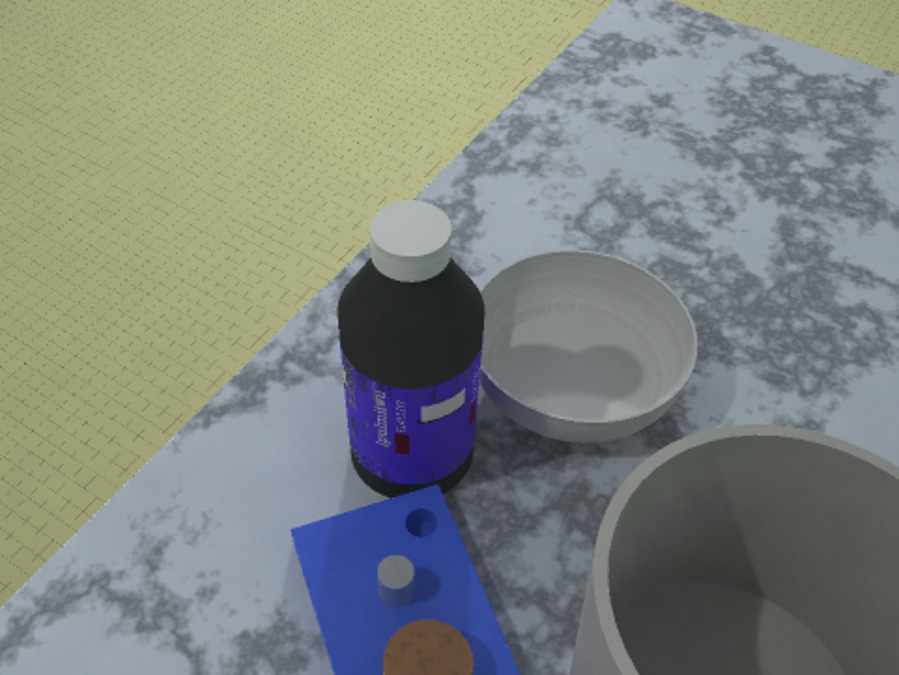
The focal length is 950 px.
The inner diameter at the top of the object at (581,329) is 10.6 cm.
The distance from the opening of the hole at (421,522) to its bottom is 1.1 cm.
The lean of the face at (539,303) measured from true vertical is 40°.
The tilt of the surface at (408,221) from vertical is 90°.
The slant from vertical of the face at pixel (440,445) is 0°.
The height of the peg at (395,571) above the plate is 1.8 cm.
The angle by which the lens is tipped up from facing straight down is 41°.
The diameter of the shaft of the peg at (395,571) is 1.5 cm.
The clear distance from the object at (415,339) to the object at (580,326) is 0.7 cm.
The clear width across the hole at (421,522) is 1.4 cm.
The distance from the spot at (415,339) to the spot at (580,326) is 16.5 cm.
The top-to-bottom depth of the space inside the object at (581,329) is 3.3 cm.
